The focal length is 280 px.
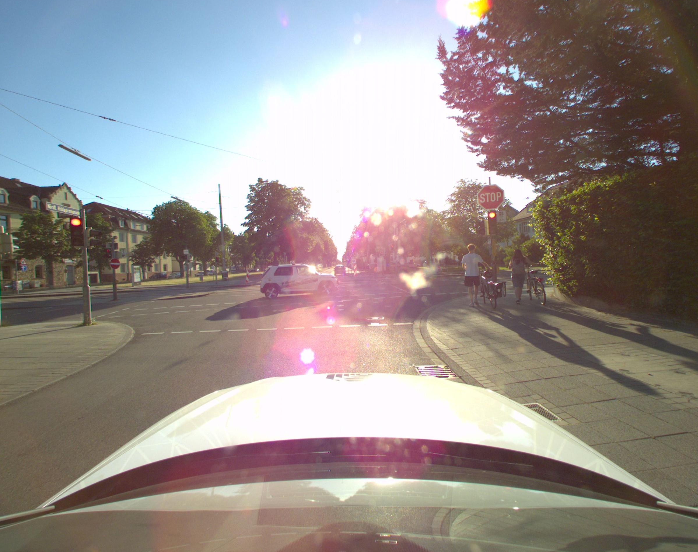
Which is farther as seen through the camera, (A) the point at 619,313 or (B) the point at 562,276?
(B) the point at 562,276

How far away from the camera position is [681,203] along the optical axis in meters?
4.73

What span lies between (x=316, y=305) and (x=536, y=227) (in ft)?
25.4

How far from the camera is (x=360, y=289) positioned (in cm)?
1582

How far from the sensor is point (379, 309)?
9.39 m

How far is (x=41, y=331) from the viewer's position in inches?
291

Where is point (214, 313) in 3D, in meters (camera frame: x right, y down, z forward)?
(-4.65, 1.27, 9.75)

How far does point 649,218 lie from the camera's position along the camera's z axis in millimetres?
5242

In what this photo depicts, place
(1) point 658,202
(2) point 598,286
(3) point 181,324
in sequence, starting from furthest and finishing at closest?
(3) point 181,324 → (2) point 598,286 → (1) point 658,202

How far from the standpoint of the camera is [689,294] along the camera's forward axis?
4943 mm

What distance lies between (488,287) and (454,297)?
3612 mm

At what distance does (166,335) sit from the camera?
21.8ft

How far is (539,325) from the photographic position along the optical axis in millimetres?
5856

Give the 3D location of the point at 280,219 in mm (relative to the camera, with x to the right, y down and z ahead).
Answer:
(-8981, -7267, 36442)

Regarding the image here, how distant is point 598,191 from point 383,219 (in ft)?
104

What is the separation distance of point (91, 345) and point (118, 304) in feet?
32.1

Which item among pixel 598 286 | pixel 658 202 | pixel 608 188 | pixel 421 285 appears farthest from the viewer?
pixel 421 285

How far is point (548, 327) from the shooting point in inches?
224

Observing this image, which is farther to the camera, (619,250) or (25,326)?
(25,326)

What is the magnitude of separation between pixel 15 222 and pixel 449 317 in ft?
201

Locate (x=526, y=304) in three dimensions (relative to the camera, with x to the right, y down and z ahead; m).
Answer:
(4.99, 0.79, 8.06)

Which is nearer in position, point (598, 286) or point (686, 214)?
point (686, 214)

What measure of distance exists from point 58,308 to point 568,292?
20397 millimetres
